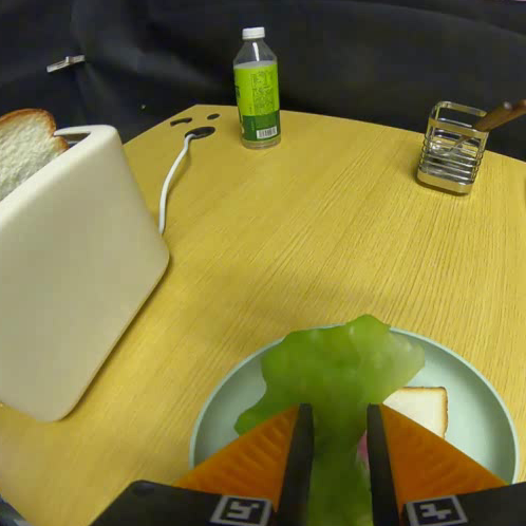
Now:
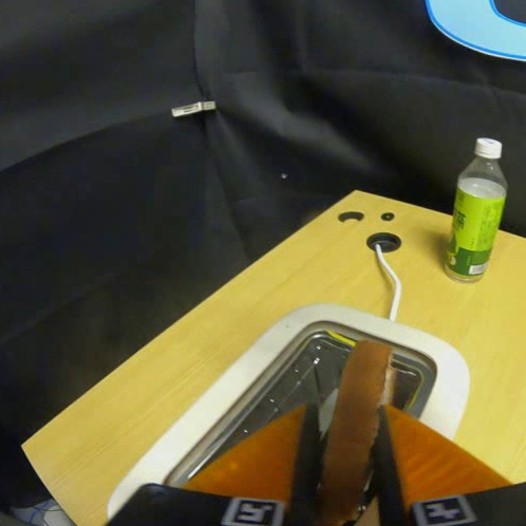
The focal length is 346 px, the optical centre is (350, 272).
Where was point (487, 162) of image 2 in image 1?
[253, 43]
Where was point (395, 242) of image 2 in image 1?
[209, 132]
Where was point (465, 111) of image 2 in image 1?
[274, 22]
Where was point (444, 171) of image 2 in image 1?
hidden
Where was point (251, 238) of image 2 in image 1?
hidden
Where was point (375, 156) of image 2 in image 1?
[207, 74]
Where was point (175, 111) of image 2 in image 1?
[49, 68]
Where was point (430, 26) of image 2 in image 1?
out of view
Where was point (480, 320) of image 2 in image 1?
[254, 176]
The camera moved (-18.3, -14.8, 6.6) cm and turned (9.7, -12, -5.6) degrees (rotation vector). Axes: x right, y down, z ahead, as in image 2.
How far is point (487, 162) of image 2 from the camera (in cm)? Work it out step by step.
Same point in image 1: (253, 43)
Lens distortion: too large to triangulate
Depth ≈ 37.4 cm
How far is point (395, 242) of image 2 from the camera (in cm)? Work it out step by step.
Same point in image 1: (209, 132)
Lens distortion: too large to triangulate
Depth ≈ 56.6 cm
